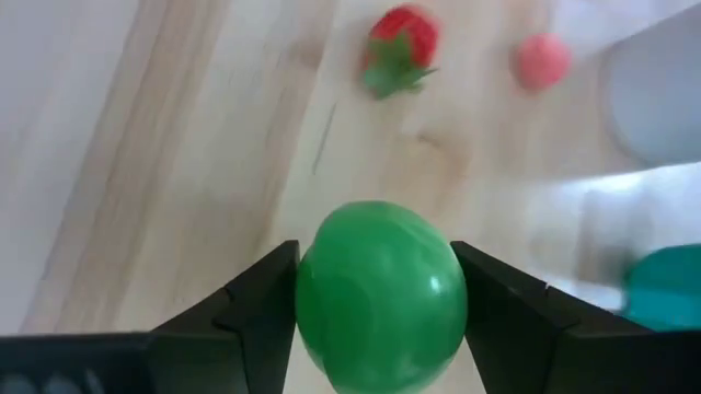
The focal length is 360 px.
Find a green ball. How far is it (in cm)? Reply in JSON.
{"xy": [381, 294], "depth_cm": 7.8}
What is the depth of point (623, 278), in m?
0.22
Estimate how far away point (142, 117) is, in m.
0.14
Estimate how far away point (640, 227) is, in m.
0.23
